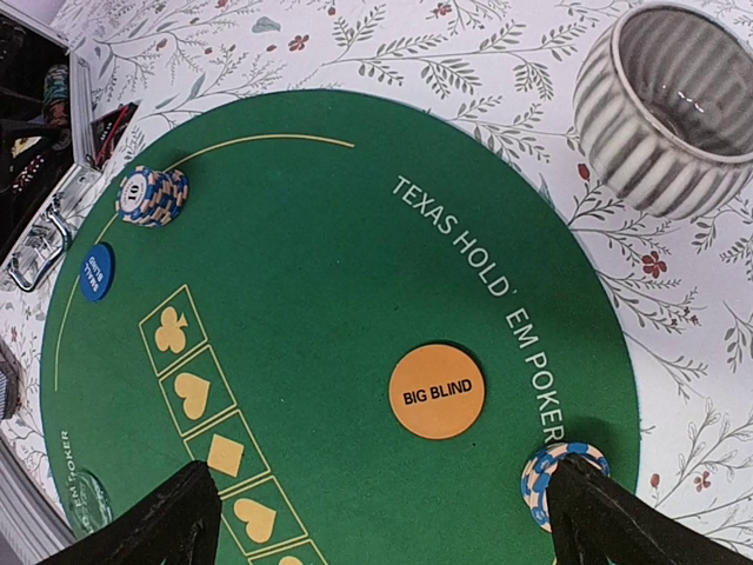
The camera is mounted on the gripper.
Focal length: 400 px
The orange disc measures 48 millimetres across.
